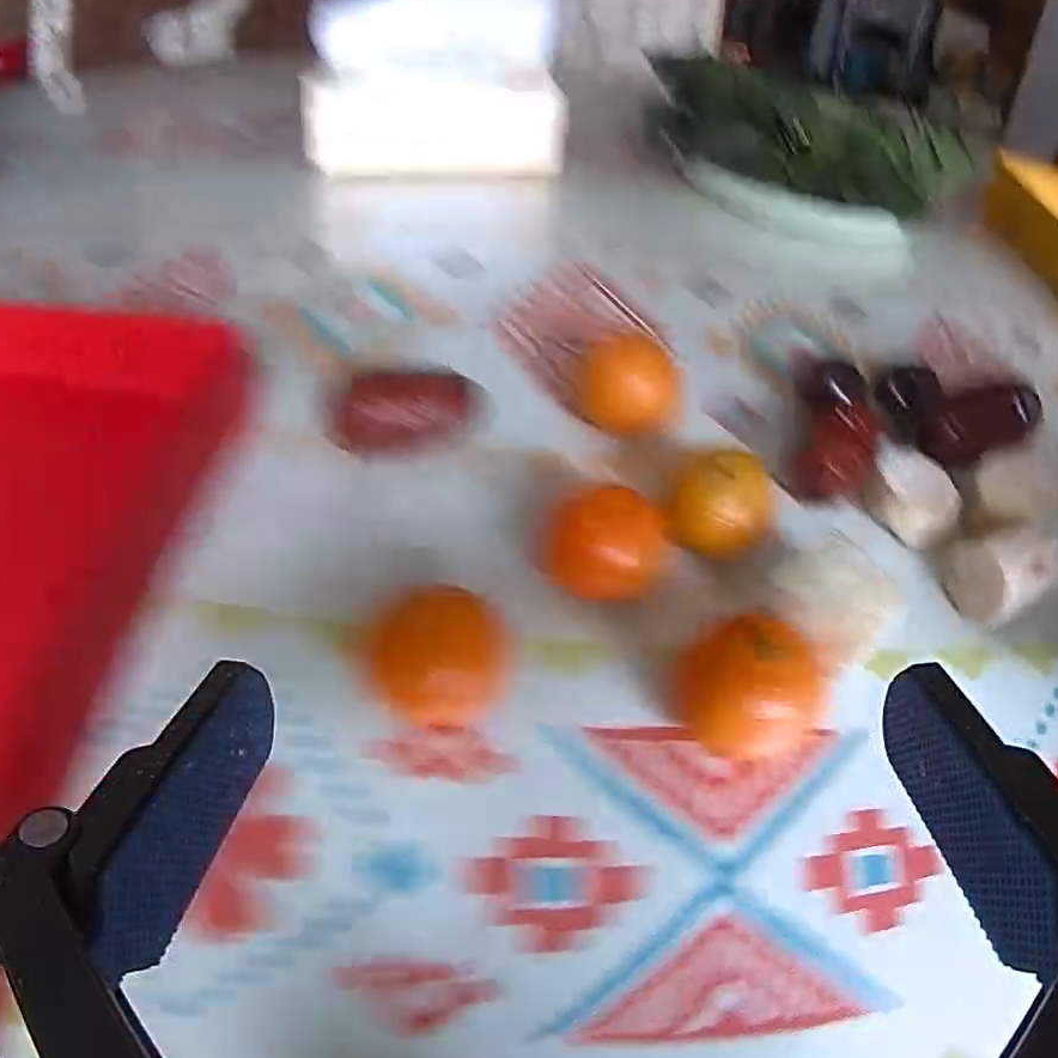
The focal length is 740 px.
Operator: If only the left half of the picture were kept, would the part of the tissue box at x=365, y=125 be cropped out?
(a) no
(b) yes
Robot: (a) no
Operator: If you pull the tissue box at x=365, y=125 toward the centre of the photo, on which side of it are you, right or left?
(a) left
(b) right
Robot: (b) right
